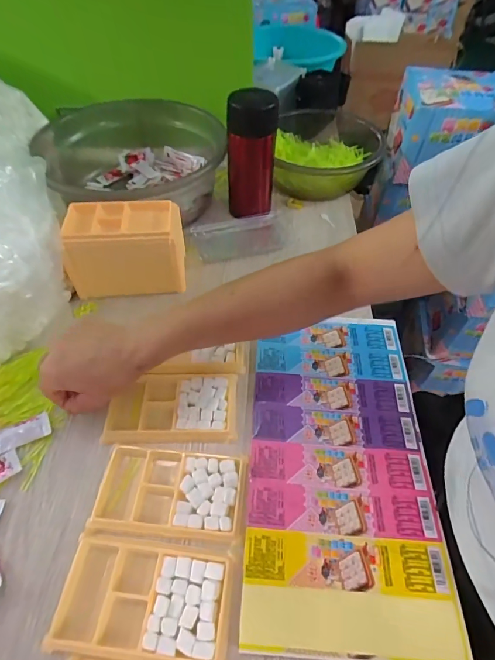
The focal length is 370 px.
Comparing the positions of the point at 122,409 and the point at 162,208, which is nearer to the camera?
the point at 122,409

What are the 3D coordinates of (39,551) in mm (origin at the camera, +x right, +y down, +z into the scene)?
(-178, 190, 319)

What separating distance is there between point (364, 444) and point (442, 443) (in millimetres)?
124

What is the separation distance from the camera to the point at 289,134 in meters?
0.700

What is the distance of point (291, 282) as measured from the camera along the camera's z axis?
1.137 ft

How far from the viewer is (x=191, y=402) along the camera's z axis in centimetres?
39.7

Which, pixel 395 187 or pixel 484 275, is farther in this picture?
pixel 395 187

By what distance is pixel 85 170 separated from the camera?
0.749 metres

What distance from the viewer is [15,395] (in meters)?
0.409

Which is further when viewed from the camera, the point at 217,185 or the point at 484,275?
the point at 217,185

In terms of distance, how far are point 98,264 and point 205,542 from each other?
13.16 inches

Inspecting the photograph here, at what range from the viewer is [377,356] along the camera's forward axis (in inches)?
17.52

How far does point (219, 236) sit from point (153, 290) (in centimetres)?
15.3

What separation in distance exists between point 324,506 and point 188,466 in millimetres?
131

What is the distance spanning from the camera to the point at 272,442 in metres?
0.377

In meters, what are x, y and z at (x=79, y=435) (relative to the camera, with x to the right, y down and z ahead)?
(-0.170, 0.107, 0.378)

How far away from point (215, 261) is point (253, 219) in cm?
11.7

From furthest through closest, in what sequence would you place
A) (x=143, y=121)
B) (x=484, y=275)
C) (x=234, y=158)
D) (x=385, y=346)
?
(x=143, y=121) > (x=234, y=158) > (x=385, y=346) > (x=484, y=275)

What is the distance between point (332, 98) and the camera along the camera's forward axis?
841 mm

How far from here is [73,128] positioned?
693 mm

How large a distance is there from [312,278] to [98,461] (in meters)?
0.271

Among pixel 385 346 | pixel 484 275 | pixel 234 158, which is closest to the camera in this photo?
pixel 484 275

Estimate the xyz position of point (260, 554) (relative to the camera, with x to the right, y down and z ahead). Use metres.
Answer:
(0.011, 0.190, 0.315)
